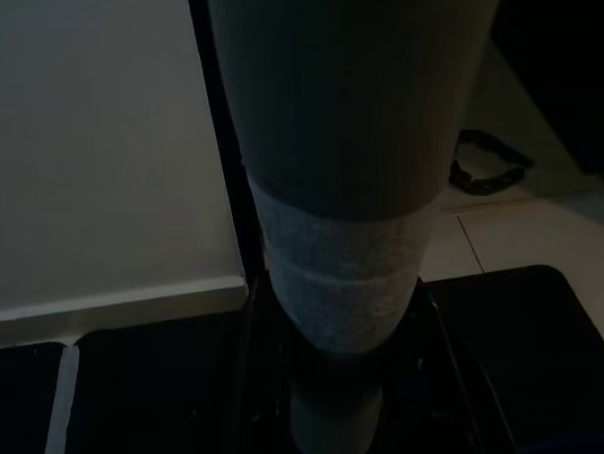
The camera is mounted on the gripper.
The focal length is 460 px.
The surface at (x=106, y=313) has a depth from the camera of 78.2 cm.
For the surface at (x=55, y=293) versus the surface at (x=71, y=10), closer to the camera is the surface at (x=71, y=10).
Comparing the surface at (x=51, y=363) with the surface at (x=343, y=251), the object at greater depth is the surface at (x=51, y=363).
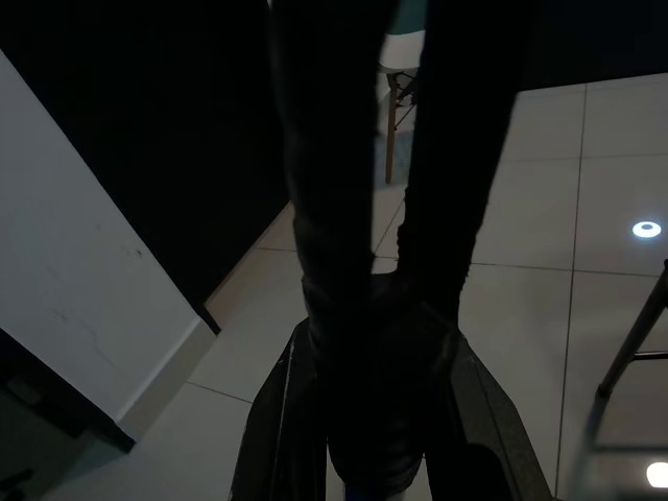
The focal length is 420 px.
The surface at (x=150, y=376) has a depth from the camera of 105.0 cm.
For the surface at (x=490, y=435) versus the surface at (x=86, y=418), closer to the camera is the surface at (x=490, y=435).
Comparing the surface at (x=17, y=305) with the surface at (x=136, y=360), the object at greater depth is the surface at (x=136, y=360).
